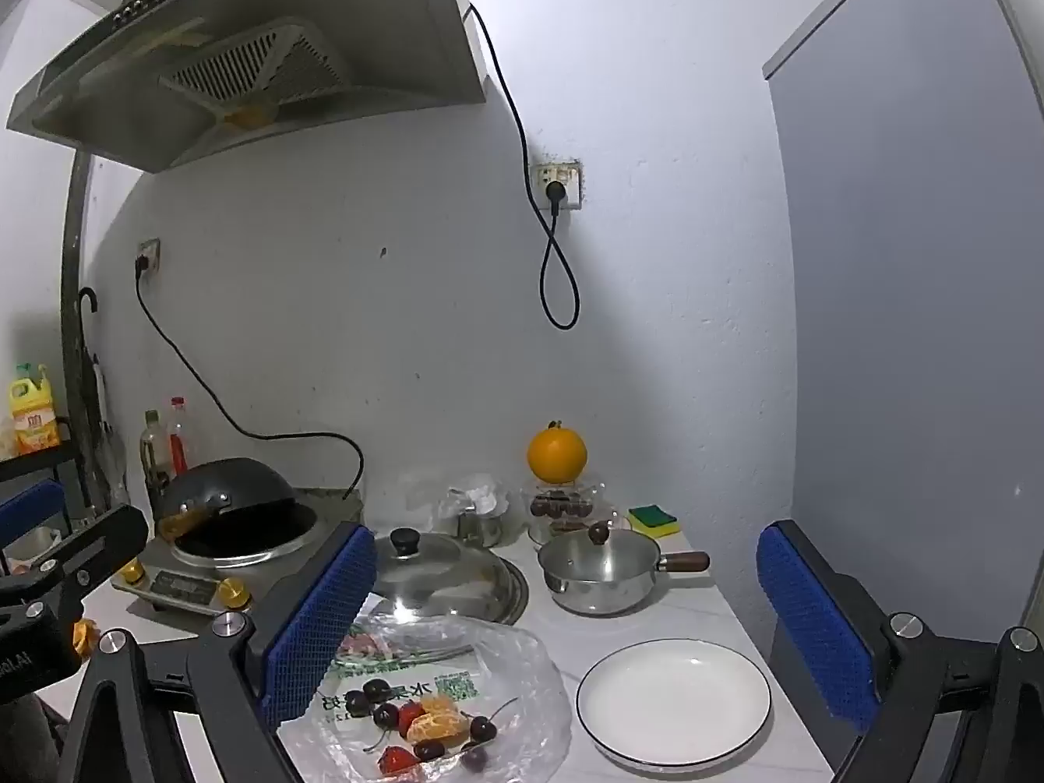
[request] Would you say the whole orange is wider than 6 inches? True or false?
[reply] false
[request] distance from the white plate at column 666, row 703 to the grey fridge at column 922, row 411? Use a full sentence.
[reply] The segment joining the white plate at column 666, row 703 and the grey fridge at column 922, row 411 has a length of 15.8 inches.
